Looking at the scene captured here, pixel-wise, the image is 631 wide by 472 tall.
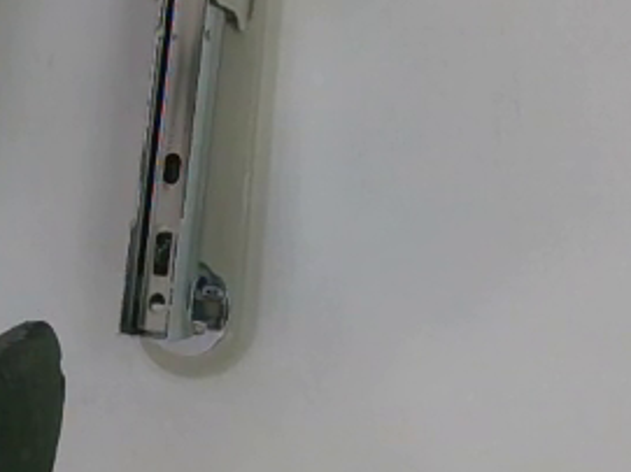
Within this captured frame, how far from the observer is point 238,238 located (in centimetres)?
29.9

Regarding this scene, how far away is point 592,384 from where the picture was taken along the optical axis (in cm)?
26.7

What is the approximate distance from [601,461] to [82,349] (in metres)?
0.16

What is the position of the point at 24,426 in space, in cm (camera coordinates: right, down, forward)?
(-3.8, 2.5, 13.4)

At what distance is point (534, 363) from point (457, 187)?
5.3 cm

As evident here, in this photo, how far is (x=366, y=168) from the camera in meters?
0.29

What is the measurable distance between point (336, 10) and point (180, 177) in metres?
0.07

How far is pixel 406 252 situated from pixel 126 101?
3.95 inches

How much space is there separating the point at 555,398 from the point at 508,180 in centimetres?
6.1

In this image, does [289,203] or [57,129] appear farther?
[57,129]

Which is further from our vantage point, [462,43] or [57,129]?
[57,129]

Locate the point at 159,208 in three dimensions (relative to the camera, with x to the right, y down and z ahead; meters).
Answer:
(-0.043, -0.008, 0.281)

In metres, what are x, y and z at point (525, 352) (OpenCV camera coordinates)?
(0.058, 0.032, 0.273)

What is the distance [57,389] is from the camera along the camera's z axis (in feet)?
0.49

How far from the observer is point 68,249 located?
1.052ft

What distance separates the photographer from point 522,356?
0.27m

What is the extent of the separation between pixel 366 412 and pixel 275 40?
0.11 meters

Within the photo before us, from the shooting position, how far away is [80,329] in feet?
1.05

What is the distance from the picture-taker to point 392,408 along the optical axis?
0.29m

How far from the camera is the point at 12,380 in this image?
0.13 m
